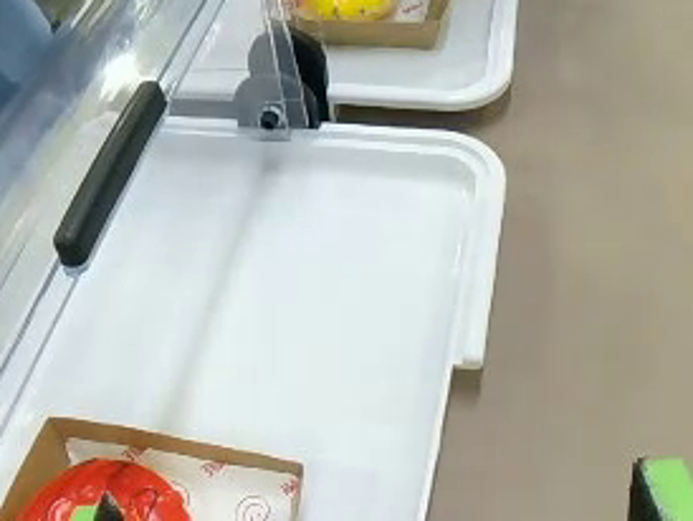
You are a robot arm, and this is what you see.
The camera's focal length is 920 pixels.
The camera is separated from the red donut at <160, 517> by 42.2 centimeters.
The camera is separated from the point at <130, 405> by 49.7 centimeters.
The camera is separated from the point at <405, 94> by 62.1 centimeters.
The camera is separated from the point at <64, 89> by 42.2 centimeters.
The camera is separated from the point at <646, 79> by 65.9 centimeters.
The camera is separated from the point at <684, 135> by 61.6 centimeters.
